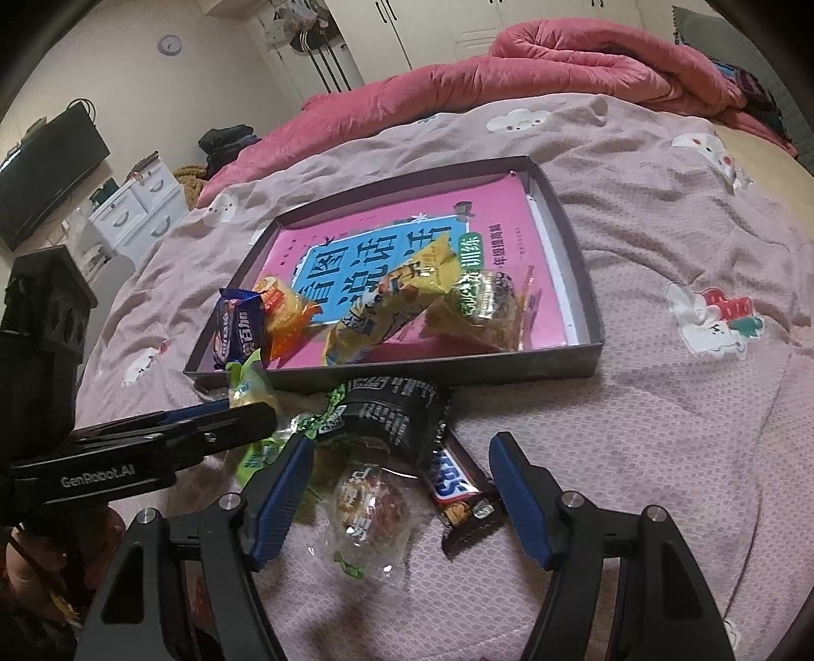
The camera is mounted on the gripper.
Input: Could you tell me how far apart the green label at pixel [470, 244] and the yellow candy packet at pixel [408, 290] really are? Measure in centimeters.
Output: 11.6 cm
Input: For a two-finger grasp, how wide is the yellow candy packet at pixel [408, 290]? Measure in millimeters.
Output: 26 mm
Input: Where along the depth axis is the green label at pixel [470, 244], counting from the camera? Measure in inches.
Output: 9.1 in
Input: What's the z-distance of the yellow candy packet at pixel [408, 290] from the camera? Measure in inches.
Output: 5.6 in
